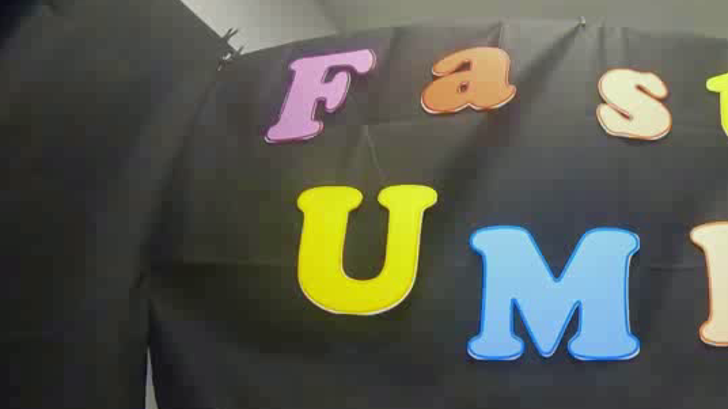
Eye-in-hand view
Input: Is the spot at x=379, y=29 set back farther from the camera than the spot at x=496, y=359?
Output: Yes
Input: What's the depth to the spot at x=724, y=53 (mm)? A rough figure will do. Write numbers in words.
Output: Nine hundred eighteen millimetres
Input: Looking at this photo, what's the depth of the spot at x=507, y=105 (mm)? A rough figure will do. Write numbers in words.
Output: One thousand fifty-three millimetres
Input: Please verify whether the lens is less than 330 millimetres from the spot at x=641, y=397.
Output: No
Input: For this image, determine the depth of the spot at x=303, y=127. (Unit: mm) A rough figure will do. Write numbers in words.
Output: One thousand two hundred forty-seven millimetres
